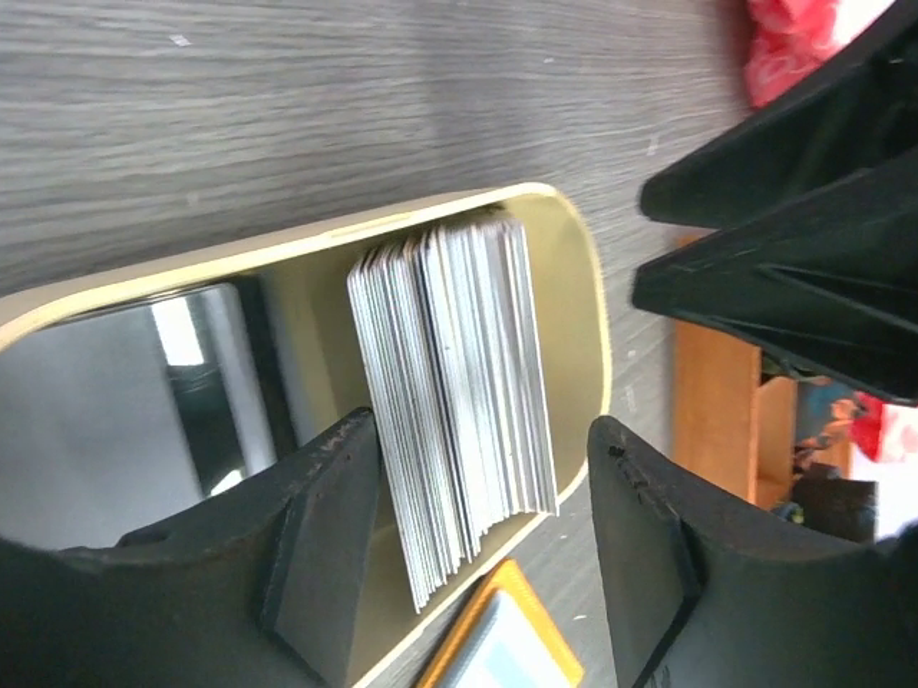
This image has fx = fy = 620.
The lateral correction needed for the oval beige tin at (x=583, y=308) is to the right.
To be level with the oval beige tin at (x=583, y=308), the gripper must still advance 6.6 cm.
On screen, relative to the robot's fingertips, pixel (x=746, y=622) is lower.
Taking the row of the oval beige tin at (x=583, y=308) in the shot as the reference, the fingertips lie below it.
